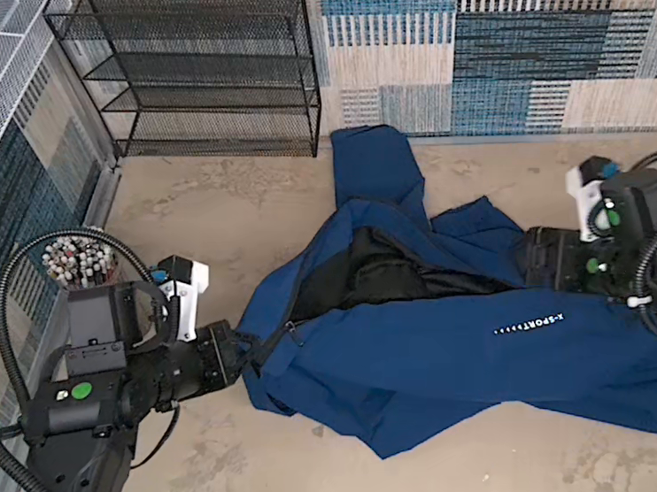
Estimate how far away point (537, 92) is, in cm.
119.3
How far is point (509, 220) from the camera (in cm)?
109.4
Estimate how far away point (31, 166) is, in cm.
102.3
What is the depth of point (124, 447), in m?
0.535
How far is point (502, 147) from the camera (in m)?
1.239
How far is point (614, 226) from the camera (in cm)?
62.3
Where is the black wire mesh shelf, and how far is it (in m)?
(180, 56), 1.119 m
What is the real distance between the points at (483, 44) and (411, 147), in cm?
22.3
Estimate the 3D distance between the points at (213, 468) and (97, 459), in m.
0.395
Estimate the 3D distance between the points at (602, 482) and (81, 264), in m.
0.712
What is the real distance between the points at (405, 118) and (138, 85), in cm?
46.4
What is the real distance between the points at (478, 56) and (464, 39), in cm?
4.5
